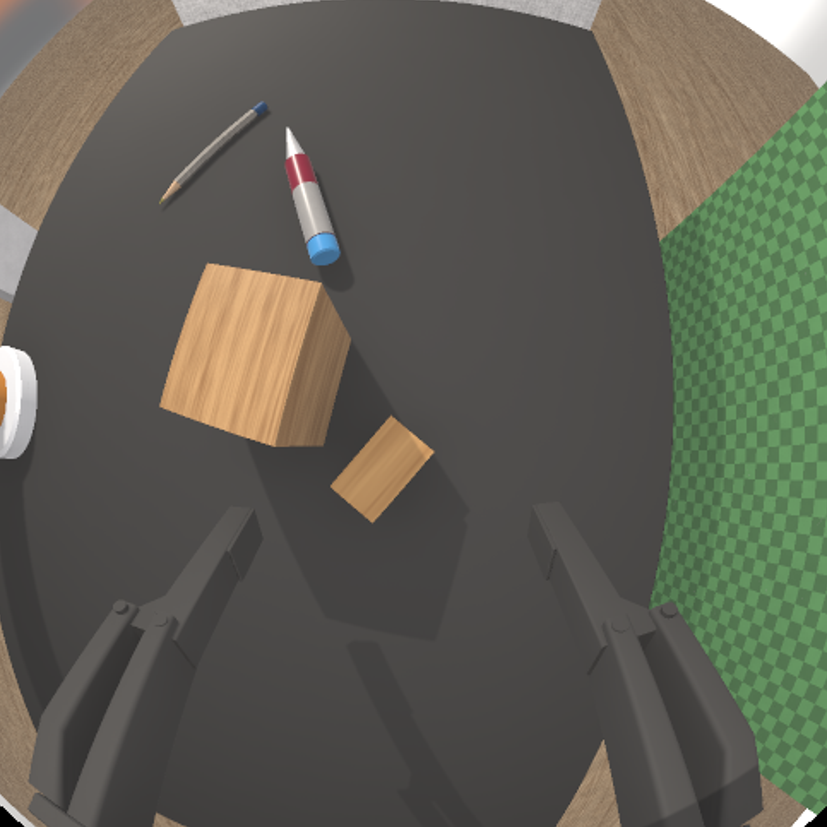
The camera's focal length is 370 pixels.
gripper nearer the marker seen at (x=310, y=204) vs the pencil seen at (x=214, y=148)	The marker
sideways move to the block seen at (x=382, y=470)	Left by 0.5 cm
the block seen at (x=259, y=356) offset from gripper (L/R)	Left by 4.3 cm
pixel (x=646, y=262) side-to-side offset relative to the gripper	Right by 16.1 cm
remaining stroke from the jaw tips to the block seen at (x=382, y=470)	3.5 cm
